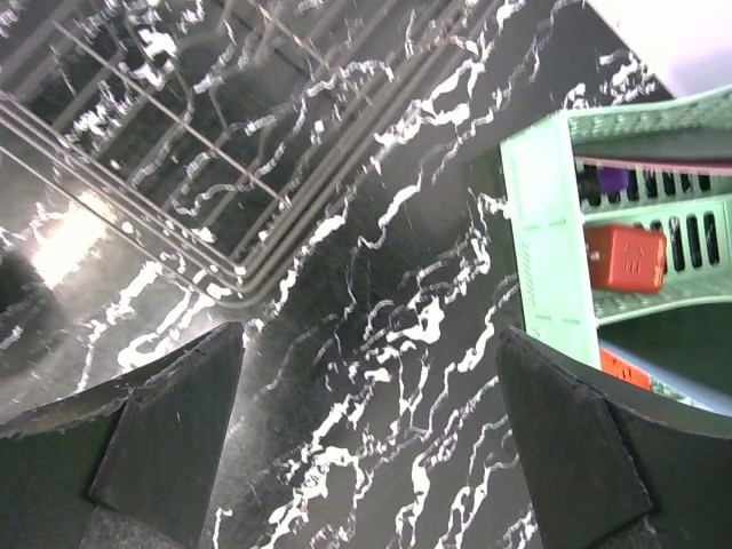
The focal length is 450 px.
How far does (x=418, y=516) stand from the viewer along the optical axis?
1.318 ft

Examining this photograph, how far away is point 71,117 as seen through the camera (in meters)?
0.33

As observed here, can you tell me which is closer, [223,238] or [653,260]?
[223,238]

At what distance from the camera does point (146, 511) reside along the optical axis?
0.09 meters

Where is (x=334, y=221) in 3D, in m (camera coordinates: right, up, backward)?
(-0.031, 0.049, -0.382)

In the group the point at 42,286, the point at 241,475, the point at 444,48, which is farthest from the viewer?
the point at 444,48

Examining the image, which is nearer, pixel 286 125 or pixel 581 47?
pixel 286 125

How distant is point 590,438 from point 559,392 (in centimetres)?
1.5

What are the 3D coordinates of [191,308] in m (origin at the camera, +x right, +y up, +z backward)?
(-0.142, -0.023, -0.355)

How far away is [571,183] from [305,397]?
0.27 meters

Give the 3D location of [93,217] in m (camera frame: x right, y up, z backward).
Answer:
(-0.211, 0.047, -0.337)

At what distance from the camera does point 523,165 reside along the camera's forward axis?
390 millimetres

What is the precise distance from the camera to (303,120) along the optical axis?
37.5 cm

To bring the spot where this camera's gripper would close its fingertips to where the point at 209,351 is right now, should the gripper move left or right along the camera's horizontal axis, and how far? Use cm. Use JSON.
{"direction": "left", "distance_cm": 4.2}

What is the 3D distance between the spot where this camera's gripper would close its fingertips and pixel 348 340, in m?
0.24

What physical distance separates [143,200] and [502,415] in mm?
364

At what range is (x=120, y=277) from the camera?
342 millimetres

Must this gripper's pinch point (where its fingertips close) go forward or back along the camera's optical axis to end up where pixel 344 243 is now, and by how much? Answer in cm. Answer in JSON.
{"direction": "forward", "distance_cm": 23.5}

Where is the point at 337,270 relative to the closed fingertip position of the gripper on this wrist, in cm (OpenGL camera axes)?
(-2.6, 2.7, -23.4)

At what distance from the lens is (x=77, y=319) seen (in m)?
0.34

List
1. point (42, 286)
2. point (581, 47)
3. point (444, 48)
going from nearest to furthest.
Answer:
point (42, 286)
point (444, 48)
point (581, 47)

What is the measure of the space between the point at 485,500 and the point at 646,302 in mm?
230

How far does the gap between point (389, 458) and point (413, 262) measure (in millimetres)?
174

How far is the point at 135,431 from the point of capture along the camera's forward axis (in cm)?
8.3

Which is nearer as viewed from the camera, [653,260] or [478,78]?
[653,260]

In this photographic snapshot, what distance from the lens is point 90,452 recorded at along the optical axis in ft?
0.23

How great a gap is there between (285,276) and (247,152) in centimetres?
10.5
